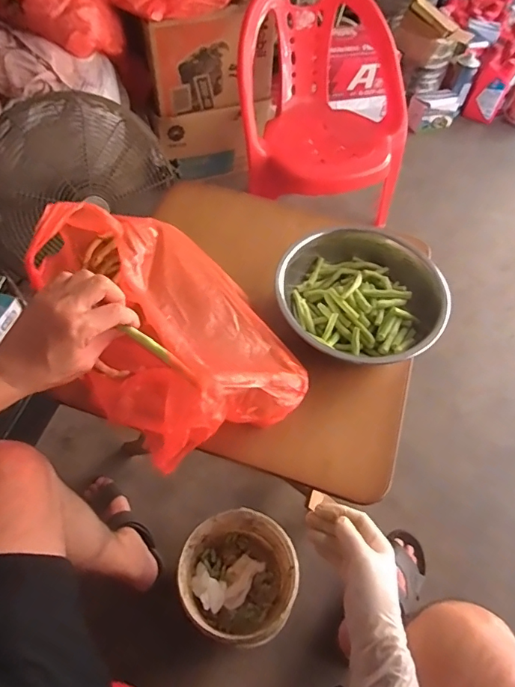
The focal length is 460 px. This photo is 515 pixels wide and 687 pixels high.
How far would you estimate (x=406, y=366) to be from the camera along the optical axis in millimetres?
649

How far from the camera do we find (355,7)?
1225 millimetres

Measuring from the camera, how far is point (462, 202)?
65.69 inches

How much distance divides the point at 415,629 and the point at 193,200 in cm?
72.9

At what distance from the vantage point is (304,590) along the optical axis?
2.959 ft

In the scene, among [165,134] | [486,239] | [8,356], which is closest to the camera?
[8,356]

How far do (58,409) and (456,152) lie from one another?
68.27 inches

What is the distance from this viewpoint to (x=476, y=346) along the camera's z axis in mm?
1277

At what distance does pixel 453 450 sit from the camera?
43.17 inches

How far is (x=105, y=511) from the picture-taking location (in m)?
0.916

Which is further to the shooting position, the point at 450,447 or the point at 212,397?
the point at 450,447

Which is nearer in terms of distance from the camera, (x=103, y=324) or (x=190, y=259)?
(x=103, y=324)

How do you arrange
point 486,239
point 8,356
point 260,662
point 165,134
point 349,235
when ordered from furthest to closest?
point 486,239
point 165,134
point 260,662
point 349,235
point 8,356

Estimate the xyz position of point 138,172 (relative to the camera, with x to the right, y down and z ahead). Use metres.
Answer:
(-0.339, -0.486, 1.302)

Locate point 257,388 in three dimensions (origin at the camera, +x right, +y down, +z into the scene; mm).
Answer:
(0, 49, 504)

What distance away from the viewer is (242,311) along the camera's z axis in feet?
1.994

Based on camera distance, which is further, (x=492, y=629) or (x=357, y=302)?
(x=357, y=302)

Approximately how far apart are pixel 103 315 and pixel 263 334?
22.3cm

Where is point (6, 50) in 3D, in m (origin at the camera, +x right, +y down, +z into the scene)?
(-0.610, -0.712, 1.114)

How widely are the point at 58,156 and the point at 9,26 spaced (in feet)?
1.081

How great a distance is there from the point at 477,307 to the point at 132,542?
3.620 feet

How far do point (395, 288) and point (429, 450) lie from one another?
0.587m

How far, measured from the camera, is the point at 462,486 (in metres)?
1.044
